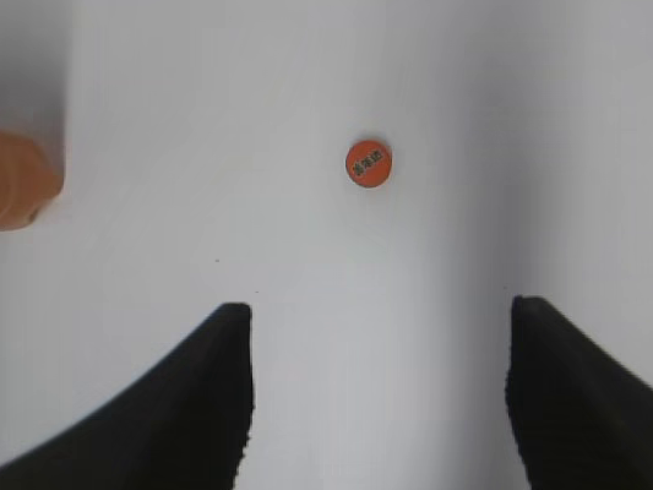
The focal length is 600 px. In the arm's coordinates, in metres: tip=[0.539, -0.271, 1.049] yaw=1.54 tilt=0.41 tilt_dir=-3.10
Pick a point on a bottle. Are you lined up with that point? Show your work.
Bottle: at (27, 183)
Going straight down, the gripper lands at: (388, 254)
Offset right in the picture ≈ -0.215 m
Offset up in the picture ≈ 0.046 m
Picture right, in the arm's axes = (cos(yaw), sin(yaw)) = (cos(1.54), sin(1.54)) = (0.031, 1.000)
Picture up, in the arm's axes = (-sin(yaw), cos(yaw)) = (-1.000, 0.031)
Move = offset right × picture right + offset up × picture up = -0.215 × (0.031, 1.000) + 0.046 × (-1.000, 0.031) = (-0.053, -0.214) m
New position = tip + move = (0.539, -0.271) + (-0.053, -0.214) = (0.486, -0.485) m
Length of the move = √((-0.053)² + (-0.214)²) = 0.220 m
Lined up (within 0.02 m)? 0.220 ≥ 0.02, so no
